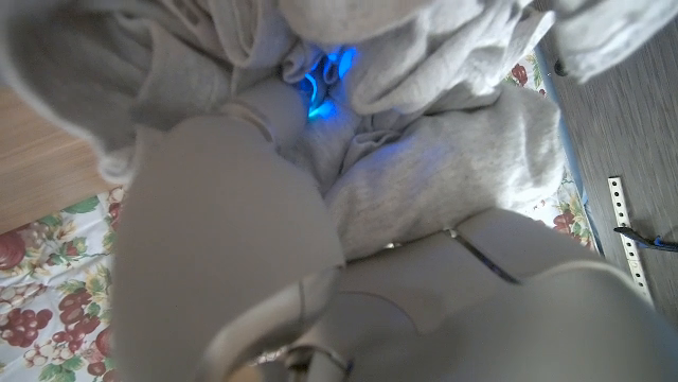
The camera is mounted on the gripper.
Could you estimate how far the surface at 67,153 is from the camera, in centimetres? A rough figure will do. That's 24 centimetres.
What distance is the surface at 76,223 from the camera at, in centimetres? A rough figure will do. Maybe 38 centimetres.
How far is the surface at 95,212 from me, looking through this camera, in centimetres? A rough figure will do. 38 centimetres from the camera.
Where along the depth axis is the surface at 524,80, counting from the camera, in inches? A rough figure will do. About 24 inches from the camera.
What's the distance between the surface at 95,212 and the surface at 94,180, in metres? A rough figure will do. About 0.09 metres.
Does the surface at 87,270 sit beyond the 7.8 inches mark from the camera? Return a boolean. True
